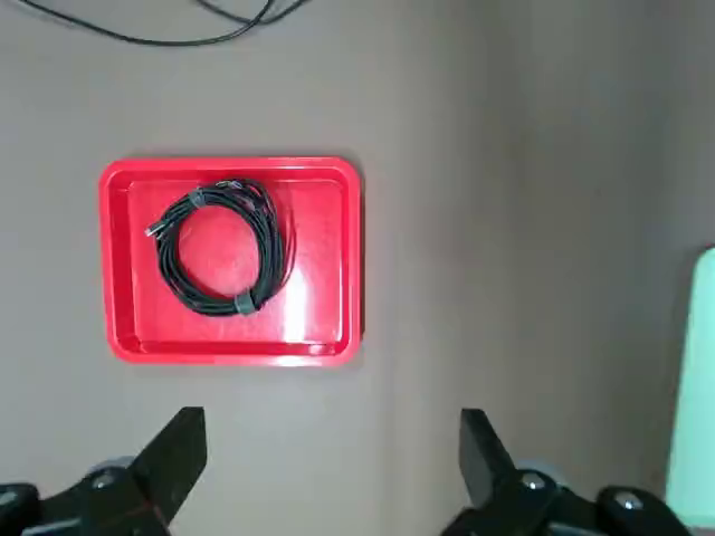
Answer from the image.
1. Where along the depth axis is the surface at <478, 258>, counting from the camera? A rough figure will do. Reply in plain English.
The camera is 57 centimeters from the surface at <478, 258>.
2. Tell me if the surface at <577, 76> is nearer to the camera than 20 centimeters. Return a boolean.
False
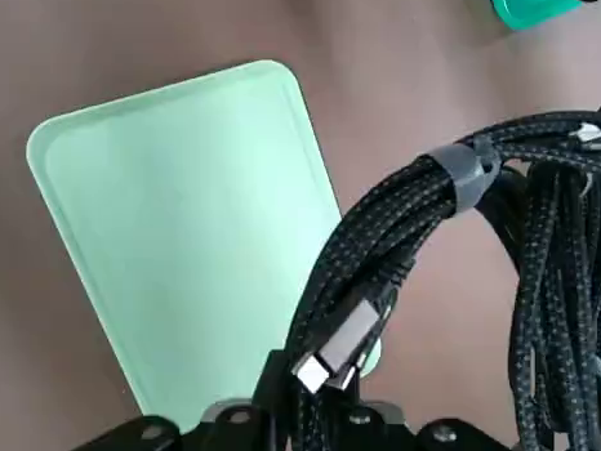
3. Where along the depth axis is the surface at <84, 159>, counting from the camera? A rough figure will do. Reply in plain English.
The camera is 48 centimeters from the surface at <84, 159>.
4. Tell me if the surface at <87, 146> is nearer to the camera than 96 centimeters. Return a boolean.
True
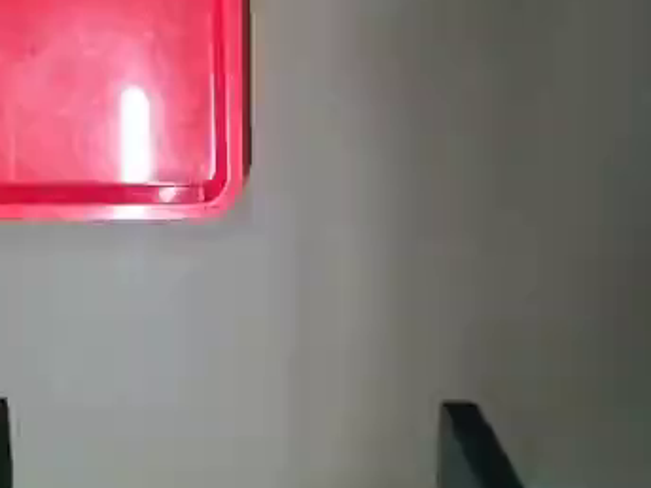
5. Where along the depth axis is the surface at <89, 333>, counting from the camera? A rough figure will do. Reply in plain English.
The camera is 65 centimeters from the surface at <89, 333>.
6. Tell me if the surface at <595, 222> is nearer to the camera than 150 centimeters. Return a boolean.
True
